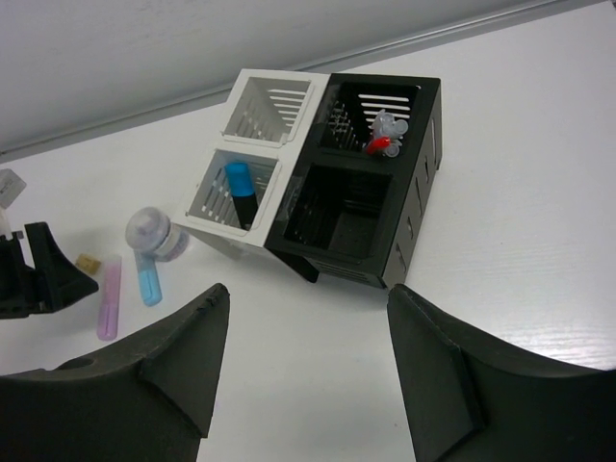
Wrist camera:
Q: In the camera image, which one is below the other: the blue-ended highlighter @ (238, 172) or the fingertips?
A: the fingertips
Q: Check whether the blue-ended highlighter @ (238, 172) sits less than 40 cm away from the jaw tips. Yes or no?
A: yes
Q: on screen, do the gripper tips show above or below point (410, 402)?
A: above
